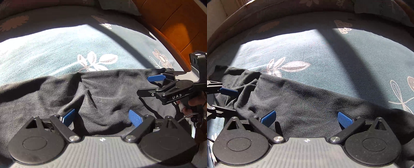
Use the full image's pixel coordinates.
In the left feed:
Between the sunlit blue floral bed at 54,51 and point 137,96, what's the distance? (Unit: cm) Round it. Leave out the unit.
20
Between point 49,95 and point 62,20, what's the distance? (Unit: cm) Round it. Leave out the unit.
27
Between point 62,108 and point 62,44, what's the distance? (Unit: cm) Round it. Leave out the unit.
15
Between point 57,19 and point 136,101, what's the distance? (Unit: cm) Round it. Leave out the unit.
35
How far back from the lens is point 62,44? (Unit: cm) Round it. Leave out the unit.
19
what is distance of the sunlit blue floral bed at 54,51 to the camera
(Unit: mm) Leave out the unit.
174
